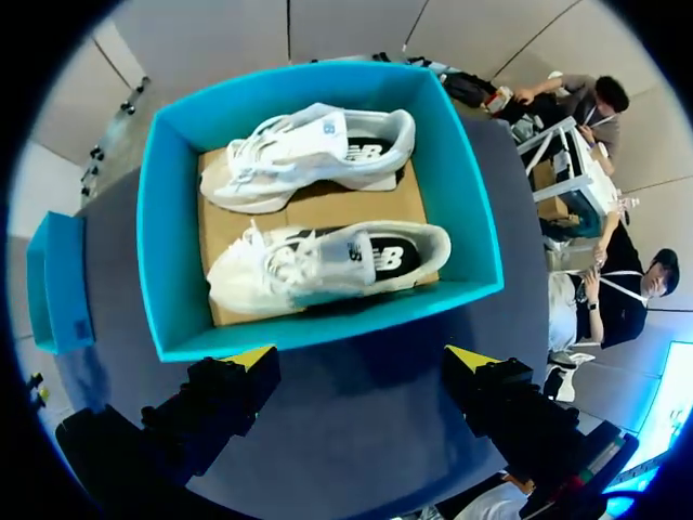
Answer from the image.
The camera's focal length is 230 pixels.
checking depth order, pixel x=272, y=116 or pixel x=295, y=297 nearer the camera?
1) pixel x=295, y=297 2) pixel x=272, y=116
1
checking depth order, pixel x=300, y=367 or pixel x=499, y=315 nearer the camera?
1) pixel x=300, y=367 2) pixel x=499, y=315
1
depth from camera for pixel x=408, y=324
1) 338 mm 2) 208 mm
1
